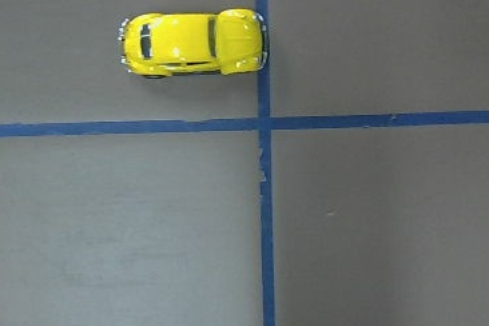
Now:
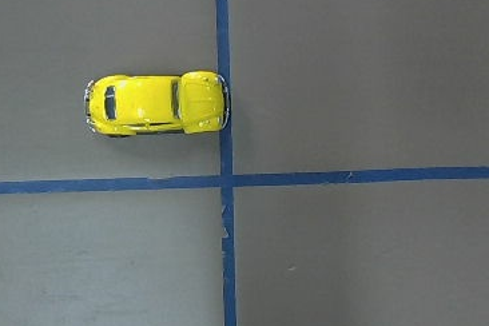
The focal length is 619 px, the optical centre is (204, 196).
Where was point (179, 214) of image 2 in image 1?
[216, 157]
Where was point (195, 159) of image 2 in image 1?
[232, 101]
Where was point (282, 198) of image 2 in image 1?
[322, 141]
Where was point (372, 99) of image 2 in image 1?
[418, 37]
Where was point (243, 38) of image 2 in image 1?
out of view
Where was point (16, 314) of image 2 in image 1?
[54, 256]
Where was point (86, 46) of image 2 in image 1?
out of view
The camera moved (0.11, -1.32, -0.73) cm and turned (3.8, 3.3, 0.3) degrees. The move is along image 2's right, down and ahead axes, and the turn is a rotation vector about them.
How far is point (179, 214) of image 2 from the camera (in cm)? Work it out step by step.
Match in image 1: (216, 157)
Lens distortion: small
Without the rotation = (216, 157) rotated by (-3.8, -3.3, -0.3) degrees = (180, 198)
Shift in y = 198 - 214 = -16 px
Pixels from centre = 198 - 196 = 2 px
Depth = (focal length × move down - pixels from centre × move ahead) / shift = (619 × (-1.32) - 2 × (-0.73)) / (-16) = (-817.08 - (-1.46)) / (-16) = -815.62 / (-16) = 51.0 cm
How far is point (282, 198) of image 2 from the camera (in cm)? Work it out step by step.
Match in image 1: (322, 141)
Lens distortion: small
Without the rotation = (322, 141) rotated by (-3.8, -3.3, -0.3) degrees = (285, 182)
Shift in y = 182 - 198 = -16 px
Pixels from centre = 182 - 196 = -14 px
Depth = (focal length × move down - pixels from centre × move ahead) / shift = (619 × (-1.32) - (-14) × (-0.73)) / (-16) = (-817.08 - 10.22) / (-16) = -827.3 / (-16) = 51.7 cm
